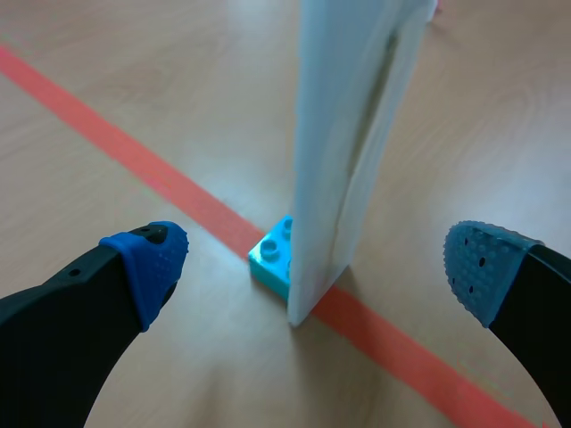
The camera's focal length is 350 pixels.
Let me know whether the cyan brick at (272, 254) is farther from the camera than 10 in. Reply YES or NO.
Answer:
NO
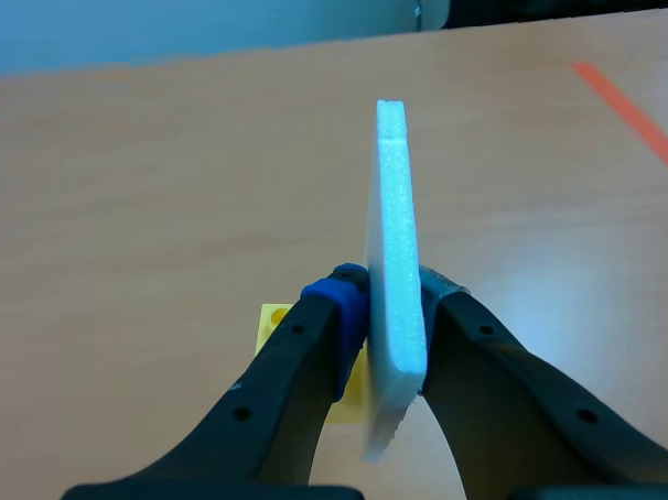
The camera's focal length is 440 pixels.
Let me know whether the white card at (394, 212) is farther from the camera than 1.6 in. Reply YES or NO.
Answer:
YES
